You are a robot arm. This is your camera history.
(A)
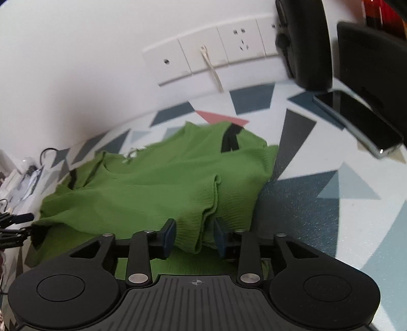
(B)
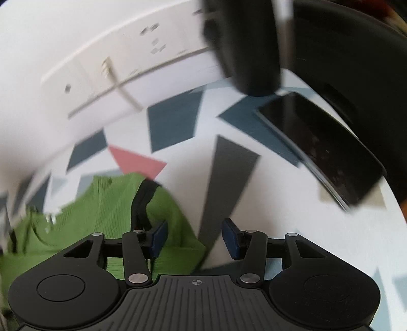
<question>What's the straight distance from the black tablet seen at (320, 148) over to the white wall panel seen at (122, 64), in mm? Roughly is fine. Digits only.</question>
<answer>299</answer>
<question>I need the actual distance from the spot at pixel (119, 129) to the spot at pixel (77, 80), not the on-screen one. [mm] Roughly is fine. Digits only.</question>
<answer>120</answer>
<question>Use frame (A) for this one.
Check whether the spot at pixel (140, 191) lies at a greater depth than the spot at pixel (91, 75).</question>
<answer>nope</answer>
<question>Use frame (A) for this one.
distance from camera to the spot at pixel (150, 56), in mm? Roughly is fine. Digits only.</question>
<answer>356</answer>
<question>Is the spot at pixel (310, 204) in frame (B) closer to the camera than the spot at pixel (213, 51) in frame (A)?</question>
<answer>yep</answer>
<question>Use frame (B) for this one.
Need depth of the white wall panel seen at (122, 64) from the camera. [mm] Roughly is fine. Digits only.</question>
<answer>247</answer>
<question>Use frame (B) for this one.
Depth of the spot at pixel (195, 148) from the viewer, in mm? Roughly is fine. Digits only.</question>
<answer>229</answer>
